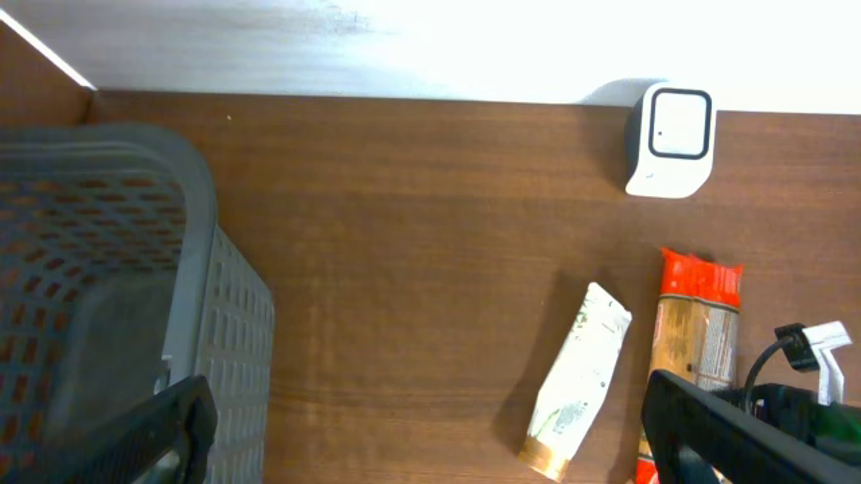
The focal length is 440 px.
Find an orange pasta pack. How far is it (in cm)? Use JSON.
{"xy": [694, 338], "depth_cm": 48.9}
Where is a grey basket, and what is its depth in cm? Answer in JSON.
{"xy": [136, 297], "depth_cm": 52.8}
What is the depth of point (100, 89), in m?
0.645
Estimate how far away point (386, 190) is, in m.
0.591
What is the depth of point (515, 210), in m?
0.580
